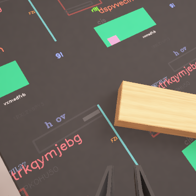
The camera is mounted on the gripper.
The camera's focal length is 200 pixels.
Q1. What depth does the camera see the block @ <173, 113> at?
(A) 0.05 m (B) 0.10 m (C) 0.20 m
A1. C

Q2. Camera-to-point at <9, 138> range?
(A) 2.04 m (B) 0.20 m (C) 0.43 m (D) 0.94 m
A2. B

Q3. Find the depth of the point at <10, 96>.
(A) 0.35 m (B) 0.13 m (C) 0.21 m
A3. C

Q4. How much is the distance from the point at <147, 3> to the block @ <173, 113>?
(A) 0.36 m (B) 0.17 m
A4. B

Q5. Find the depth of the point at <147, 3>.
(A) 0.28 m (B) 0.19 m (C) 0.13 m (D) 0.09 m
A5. A

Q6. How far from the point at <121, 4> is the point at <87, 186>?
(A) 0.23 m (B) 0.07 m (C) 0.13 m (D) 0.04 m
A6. A

